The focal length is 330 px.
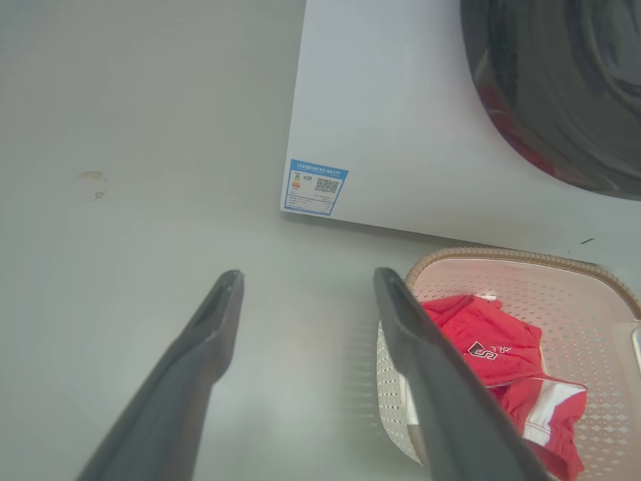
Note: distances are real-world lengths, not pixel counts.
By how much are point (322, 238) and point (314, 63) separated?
270 millimetres

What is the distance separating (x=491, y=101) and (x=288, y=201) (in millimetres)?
277

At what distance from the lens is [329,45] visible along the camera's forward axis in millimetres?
251

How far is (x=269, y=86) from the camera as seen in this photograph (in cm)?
63.0

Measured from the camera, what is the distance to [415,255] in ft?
1.661

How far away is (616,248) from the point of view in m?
0.474

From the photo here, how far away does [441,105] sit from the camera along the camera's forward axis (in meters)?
0.285

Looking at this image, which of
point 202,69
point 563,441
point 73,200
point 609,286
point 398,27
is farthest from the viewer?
point 202,69

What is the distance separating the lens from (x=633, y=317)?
0.356 m

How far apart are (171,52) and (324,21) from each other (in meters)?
0.536

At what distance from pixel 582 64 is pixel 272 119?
46.6 centimetres

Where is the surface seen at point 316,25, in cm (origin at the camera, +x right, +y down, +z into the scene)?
(-0.3, -15.4, 23.8)

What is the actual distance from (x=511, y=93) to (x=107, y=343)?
1.585 feet

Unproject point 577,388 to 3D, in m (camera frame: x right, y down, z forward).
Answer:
(0.265, 0.152, 0.325)

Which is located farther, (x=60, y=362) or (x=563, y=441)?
(x=60, y=362)

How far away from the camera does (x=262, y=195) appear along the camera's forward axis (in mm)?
517

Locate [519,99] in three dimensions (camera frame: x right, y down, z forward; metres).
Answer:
(0.141, -0.100, 0.236)

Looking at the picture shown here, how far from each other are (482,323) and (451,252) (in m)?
0.119

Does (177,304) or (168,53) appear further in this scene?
(168,53)

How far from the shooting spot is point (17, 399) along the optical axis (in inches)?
13.61

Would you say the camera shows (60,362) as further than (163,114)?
No

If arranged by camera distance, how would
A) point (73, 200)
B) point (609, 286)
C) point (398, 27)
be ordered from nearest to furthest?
point (398, 27)
point (609, 286)
point (73, 200)

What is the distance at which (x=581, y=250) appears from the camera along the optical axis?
49.0 cm
